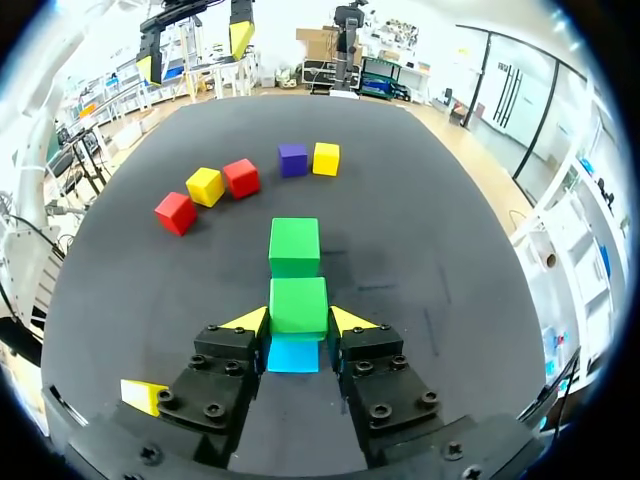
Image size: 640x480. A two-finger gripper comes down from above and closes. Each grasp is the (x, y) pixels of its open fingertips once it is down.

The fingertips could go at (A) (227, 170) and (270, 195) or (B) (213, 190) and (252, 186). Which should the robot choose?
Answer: A

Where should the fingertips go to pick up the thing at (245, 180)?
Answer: [[223, 178], [242, 199]]

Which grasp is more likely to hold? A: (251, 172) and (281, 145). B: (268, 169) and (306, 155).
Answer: B

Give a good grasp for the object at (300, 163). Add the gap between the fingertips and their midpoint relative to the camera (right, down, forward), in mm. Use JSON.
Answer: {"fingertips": [[272, 160], [305, 176]], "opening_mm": 55, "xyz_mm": [-22, -80, 254]}

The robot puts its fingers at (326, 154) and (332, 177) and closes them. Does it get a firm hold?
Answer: Yes

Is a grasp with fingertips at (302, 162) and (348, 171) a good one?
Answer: No

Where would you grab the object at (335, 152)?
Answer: [[311, 152], [345, 178]]

